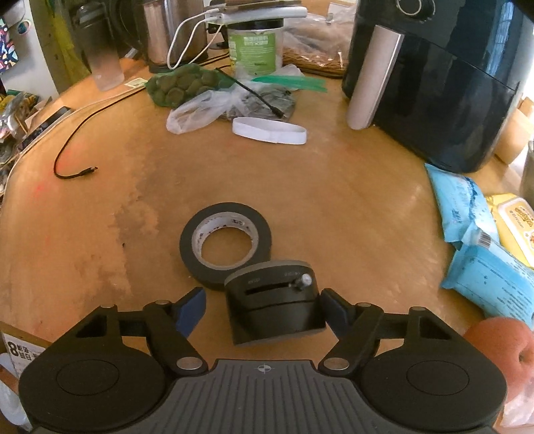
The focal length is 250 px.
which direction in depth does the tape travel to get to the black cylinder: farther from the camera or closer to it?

closer

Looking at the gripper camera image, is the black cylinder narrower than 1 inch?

no

